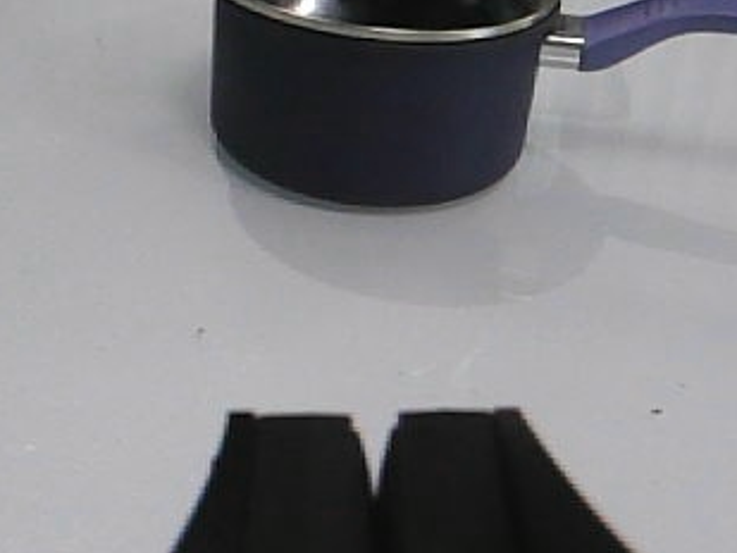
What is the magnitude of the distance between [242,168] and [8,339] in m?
0.167

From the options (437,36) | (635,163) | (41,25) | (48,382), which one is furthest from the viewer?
(41,25)

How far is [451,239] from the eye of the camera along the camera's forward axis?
1.742ft

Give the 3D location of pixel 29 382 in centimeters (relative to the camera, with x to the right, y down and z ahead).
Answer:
(-12.0, 3.7, 41.8)

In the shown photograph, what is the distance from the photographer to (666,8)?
552mm

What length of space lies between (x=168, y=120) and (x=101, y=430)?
241 millimetres

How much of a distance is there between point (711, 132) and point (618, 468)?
30.8cm

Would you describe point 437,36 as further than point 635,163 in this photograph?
No

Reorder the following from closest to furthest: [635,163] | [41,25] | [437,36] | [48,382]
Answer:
[48,382], [437,36], [635,163], [41,25]

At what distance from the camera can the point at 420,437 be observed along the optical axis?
112 mm

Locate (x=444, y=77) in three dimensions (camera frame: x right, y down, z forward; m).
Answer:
(0.034, -0.088, 0.513)

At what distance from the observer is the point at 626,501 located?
401mm

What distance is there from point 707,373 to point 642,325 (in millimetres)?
35

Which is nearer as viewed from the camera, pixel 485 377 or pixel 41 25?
pixel 485 377

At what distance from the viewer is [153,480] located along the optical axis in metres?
0.384

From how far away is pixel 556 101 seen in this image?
2.215ft

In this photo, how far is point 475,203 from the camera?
563mm

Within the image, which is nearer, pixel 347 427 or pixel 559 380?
pixel 347 427

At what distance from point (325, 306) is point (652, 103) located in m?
0.301

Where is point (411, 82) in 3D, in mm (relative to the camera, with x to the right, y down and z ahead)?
(19, -85, 509)

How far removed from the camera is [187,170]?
0.561 m

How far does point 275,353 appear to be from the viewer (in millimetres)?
446

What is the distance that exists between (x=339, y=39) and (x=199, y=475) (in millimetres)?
203
